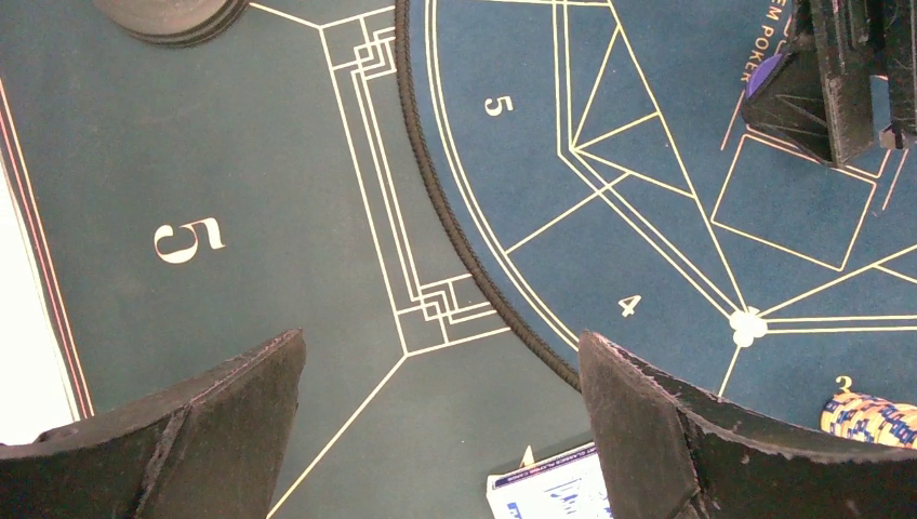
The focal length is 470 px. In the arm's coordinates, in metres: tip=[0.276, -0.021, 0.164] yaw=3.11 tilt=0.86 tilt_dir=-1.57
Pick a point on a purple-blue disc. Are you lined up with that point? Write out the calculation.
Purple-blue disc: at (759, 80)
Going straight down, the gripper lands at: (459, 306)
Error right in the image ≈ 0.177 m
Error up in the image ≈ 0.136 m
Image right, in the arm's axes = (cos(yaw), sin(yaw)) = (cos(3.11), sin(3.11)) = (-1.000, 0.032)
Image up, in the arm's axes = (-sin(yaw), cos(yaw)) = (-0.032, -1.000)
Move = error right × image right + error up × image up = 0.177 × (-1.000, 0.032) + 0.136 × (-0.032, -1.000) = (-0.181, -0.130) m
Target = tip + move = (0.276, -0.021) + (-0.181, -0.130) = (0.095, -0.151) m
Length of the move = √((-0.181)² + (-0.130)²) = 0.223 m
Lined up (within 0.02 m)? 0.223 ≥ 0.02, so no
